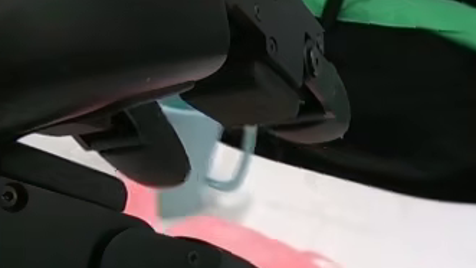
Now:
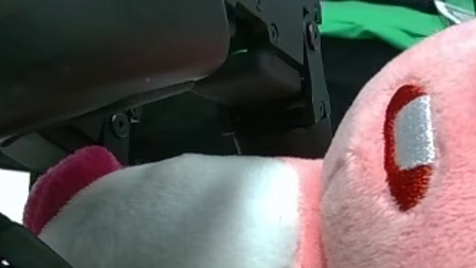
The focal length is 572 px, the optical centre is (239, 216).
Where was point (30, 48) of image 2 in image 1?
on the gripper
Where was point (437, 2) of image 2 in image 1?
out of view
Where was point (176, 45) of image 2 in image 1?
on the gripper
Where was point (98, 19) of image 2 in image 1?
on the gripper
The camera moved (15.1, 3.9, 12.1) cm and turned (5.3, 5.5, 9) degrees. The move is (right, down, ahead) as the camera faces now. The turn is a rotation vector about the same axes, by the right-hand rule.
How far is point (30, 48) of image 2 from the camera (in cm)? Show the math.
Same point in image 1: it moves with the camera, so can't triangulate
Estimated depth ~ 6.4 cm
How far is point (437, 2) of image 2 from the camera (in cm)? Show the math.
Same point in image 1: out of view, so can't triangulate
Estimated depth ~ 104.5 cm
